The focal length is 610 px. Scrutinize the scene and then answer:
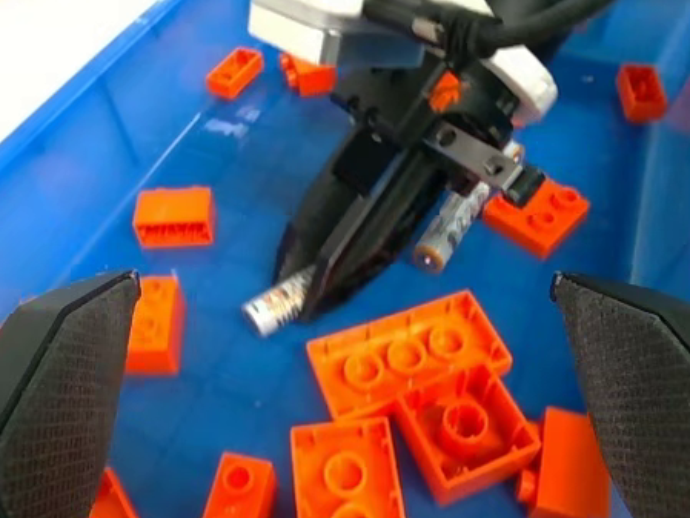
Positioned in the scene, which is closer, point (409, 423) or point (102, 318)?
point (102, 318)

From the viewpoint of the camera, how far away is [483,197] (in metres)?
0.24

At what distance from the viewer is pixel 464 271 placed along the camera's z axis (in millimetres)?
233

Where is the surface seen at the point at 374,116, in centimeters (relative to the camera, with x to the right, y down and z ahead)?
(0.9, -4.7, 19.9)

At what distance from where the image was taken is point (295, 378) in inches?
8.17

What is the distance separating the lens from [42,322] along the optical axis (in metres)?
0.07

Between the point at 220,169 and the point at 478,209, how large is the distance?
0.12 metres

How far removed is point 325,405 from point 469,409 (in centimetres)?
4.8

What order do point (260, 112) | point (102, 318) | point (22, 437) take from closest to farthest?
point (22, 437) → point (102, 318) → point (260, 112)

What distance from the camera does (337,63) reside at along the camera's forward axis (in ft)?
0.51

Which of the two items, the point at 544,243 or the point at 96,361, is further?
the point at 544,243

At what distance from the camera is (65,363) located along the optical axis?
0.229ft

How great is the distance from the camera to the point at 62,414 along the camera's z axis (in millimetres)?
69

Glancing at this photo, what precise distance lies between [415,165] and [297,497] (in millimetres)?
109

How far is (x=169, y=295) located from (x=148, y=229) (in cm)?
4.5

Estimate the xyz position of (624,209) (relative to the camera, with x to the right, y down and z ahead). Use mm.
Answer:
(110, -19, 248)

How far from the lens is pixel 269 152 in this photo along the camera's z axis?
0.28m

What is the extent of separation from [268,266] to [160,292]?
46mm

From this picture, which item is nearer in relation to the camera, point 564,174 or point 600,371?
point 600,371

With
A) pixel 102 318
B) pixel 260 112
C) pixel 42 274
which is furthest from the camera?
pixel 260 112

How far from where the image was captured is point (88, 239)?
9.55 inches

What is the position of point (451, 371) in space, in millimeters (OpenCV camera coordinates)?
(33, 36, 195)

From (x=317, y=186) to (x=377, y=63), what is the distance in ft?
0.22
